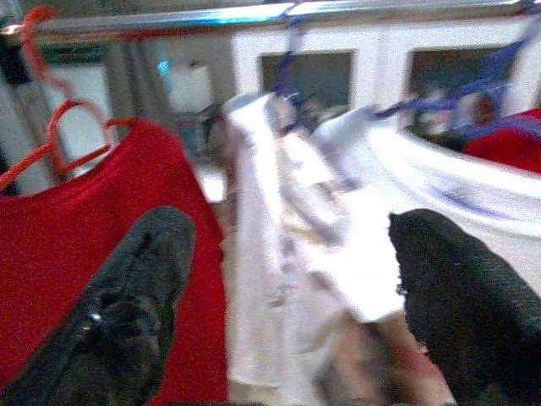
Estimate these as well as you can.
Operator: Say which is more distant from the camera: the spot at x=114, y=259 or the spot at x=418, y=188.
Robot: the spot at x=418, y=188
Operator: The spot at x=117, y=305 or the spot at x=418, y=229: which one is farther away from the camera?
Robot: the spot at x=418, y=229
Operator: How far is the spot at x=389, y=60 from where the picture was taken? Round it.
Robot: approximately 82 centimetres
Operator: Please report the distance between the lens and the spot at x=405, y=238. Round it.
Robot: approximately 10 centimetres
